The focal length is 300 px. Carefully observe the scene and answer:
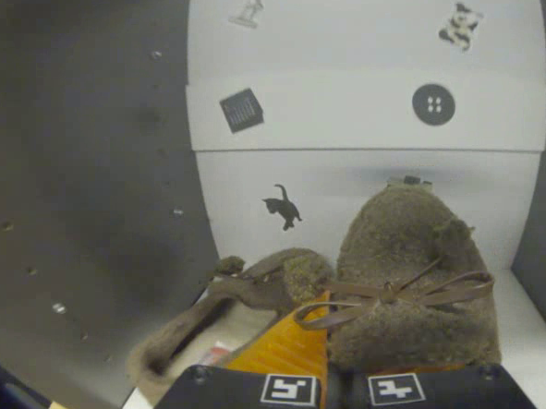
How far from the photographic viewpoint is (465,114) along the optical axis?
0.208 metres

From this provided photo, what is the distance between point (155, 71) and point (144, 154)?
8.1 centimetres

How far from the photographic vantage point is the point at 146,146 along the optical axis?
0.228 metres

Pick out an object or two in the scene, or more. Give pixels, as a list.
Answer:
- thin ribbon bow (391, 294)
- open shoe cabinet (45, 193)

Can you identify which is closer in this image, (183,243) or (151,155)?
(151,155)

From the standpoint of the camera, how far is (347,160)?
0.257m

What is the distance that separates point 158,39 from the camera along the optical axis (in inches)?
8.38

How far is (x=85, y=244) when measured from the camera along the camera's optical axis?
6.65 inches

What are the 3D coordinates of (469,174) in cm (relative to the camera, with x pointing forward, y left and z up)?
(22.8, -17.4, 2.9)

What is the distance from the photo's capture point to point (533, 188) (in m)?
0.211

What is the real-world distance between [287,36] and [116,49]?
0.147m

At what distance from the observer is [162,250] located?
0.820 feet

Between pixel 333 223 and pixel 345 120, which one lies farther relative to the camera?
pixel 333 223

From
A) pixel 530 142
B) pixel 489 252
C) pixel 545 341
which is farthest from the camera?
pixel 489 252

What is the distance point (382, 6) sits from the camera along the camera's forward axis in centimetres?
19.3

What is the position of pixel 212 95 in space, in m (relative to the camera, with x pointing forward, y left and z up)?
(0.270, 0.063, 0.117)

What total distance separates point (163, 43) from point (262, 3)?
100mm

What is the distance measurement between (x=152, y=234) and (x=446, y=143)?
0.264 meters
